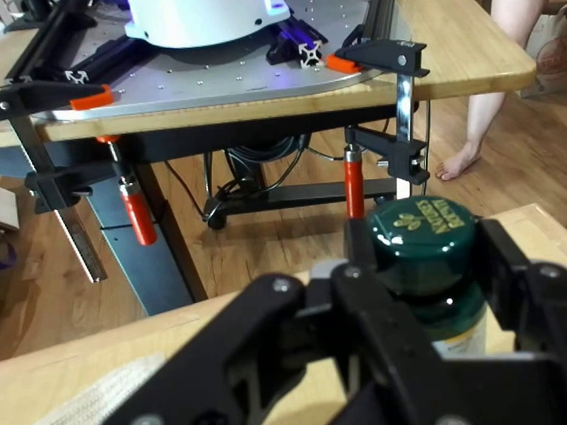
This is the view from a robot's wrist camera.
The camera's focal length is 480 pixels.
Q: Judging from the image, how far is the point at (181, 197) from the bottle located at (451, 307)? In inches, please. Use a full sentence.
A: In the real scene, the point at (181, 197) and the bottle located at (451, 307) are separated by 74.1 inches, point to point.
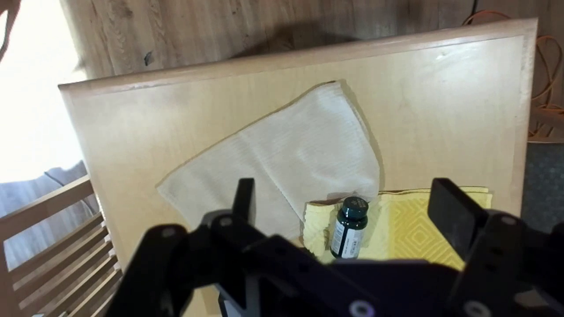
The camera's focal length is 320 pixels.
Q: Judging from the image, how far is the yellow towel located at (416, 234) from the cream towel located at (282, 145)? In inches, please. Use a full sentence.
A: In the real scene, the yellow towel located at (416, 234) and the cream towel located at (282, 145) are separated by 11.6 inches, point to point.
